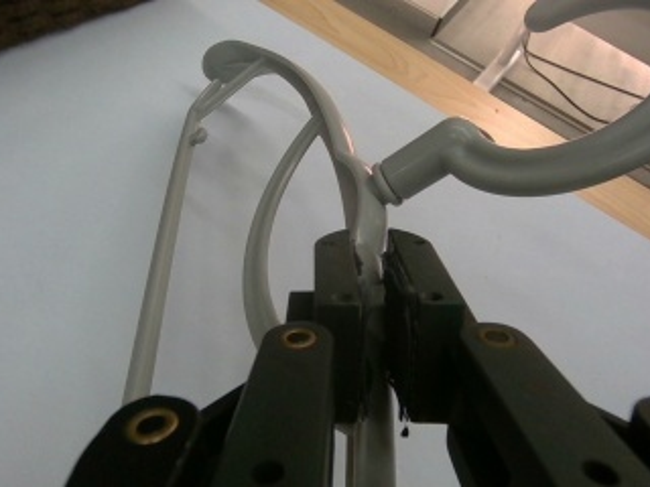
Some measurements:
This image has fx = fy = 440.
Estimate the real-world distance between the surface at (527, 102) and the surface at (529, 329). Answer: 1.511 m.
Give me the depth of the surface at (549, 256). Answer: 0.316 m.
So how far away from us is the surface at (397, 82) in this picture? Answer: 0.408 m.
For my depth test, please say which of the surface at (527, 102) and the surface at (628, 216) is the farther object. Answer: The surface at (527, 102).
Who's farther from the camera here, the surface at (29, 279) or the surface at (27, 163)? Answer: The surface at (27, 163).
